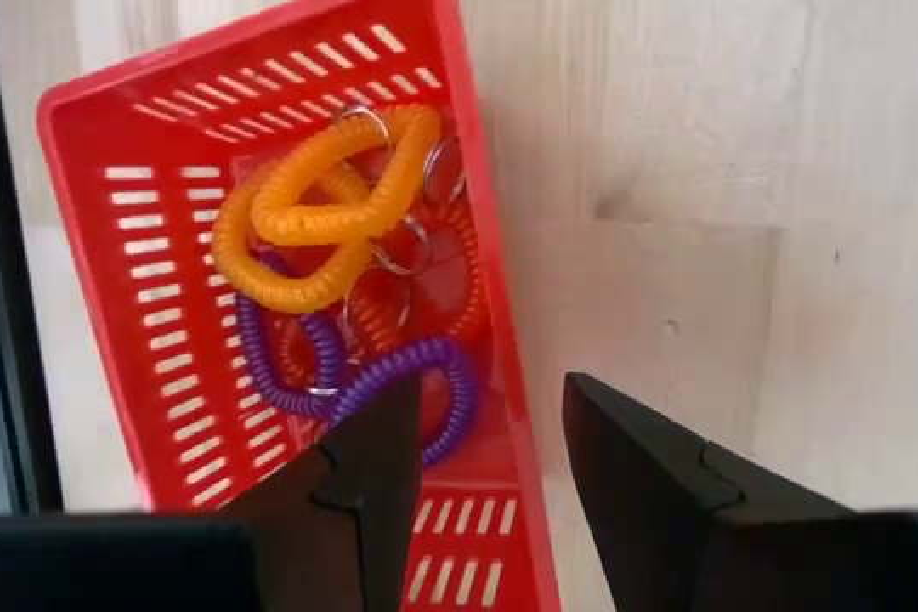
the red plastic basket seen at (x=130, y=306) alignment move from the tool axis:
98 millimeters to the left; 2 millimeters up
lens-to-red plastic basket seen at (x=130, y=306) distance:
151 millimeters
